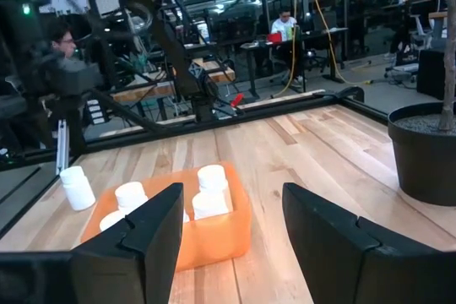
Say whether the dark pot seen at <440, 160> is less than 0.17 m from the pincer tips. Reply YES or NO.
NO.
